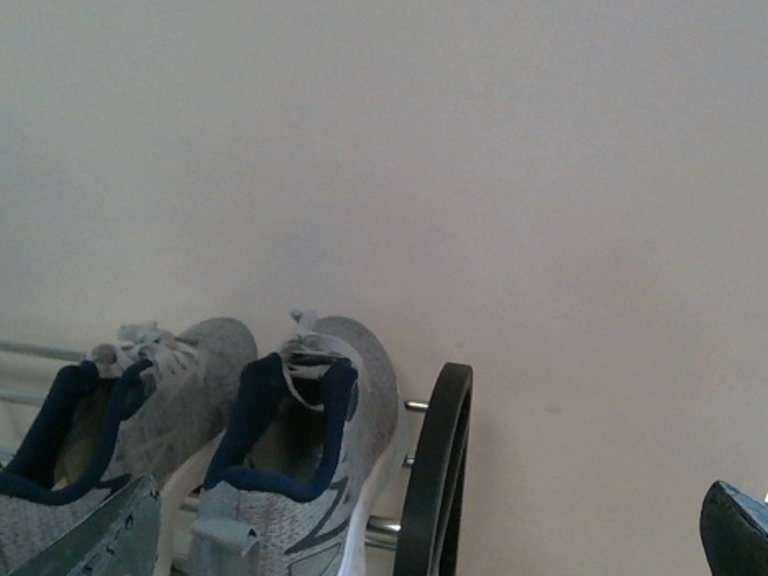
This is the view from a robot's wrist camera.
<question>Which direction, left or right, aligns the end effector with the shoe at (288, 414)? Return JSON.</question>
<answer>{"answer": "left"}</answer>
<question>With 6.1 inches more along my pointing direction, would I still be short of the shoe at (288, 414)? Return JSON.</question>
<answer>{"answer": true}</answer>
